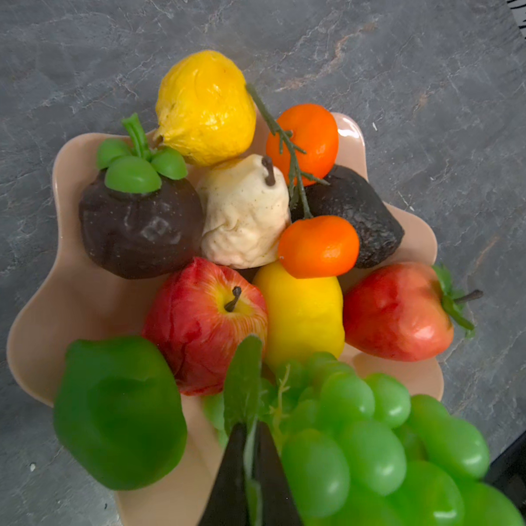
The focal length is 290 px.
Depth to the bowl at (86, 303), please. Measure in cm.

Around 16.1 centimetres.

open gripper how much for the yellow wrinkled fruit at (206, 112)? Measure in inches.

Around 1.9 inches.

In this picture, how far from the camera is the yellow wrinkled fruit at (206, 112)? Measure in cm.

Around 14.7 centimetres.

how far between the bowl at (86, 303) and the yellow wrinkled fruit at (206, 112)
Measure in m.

Around 0.114 metres.

